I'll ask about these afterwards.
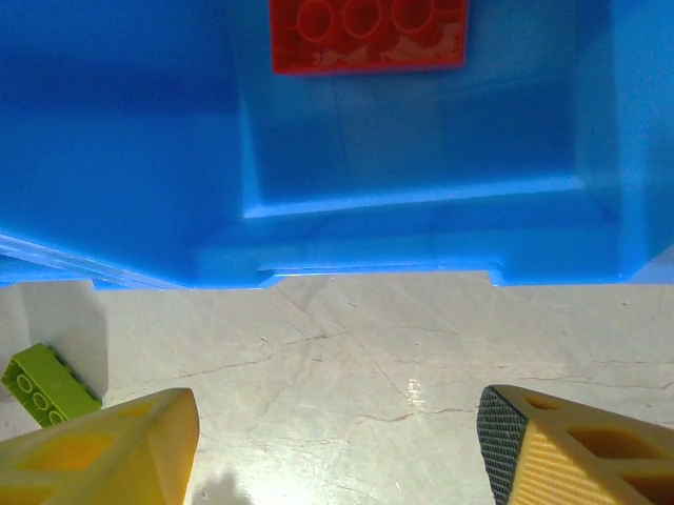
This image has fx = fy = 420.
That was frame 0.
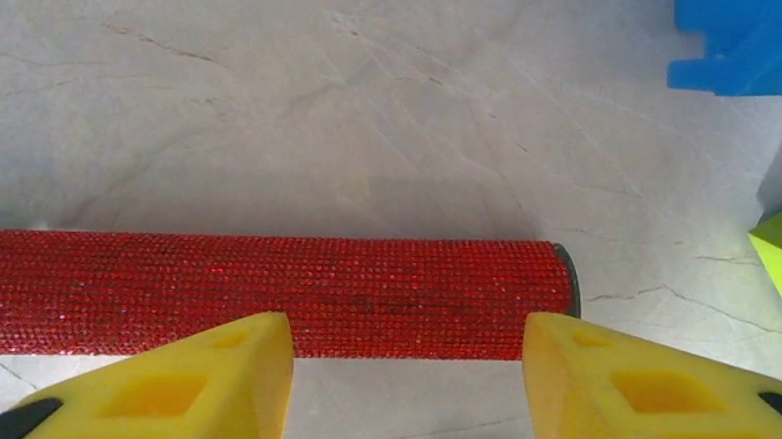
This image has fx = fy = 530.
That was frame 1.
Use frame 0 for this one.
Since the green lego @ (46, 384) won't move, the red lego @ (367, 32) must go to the left in the image to meet it.
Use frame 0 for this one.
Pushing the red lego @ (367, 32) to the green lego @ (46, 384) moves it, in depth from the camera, farther
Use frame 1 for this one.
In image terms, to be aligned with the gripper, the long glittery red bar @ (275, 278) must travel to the right.
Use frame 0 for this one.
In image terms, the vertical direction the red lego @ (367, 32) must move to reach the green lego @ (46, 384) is down.
